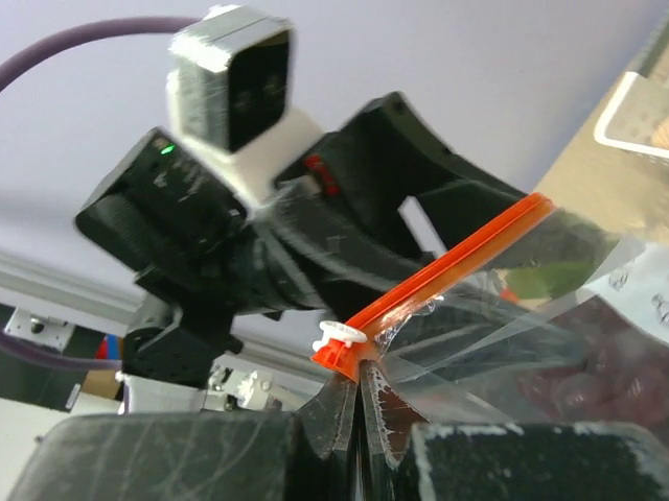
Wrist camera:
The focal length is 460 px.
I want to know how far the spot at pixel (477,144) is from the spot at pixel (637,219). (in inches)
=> About 9 in.
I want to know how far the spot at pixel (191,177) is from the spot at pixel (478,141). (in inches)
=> About 17 in.
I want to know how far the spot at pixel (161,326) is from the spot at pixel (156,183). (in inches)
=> About 4 in.
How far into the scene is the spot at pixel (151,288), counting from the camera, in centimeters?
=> About 26 cm.
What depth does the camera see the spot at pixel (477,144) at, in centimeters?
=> About 58 cm.
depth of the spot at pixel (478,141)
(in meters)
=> About 0.57 m.
